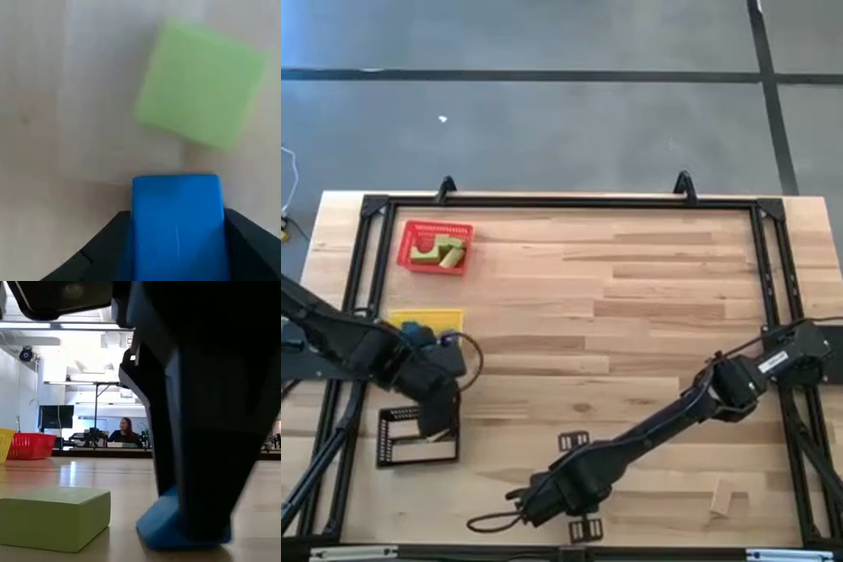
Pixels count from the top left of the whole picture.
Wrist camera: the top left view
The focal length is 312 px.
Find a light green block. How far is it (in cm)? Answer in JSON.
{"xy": [202, 86], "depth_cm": 9.1}
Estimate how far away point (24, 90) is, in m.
0.105
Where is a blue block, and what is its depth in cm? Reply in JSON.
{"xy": [178, 236], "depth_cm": 9.4}
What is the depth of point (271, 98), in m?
0.101
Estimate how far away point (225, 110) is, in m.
0.093
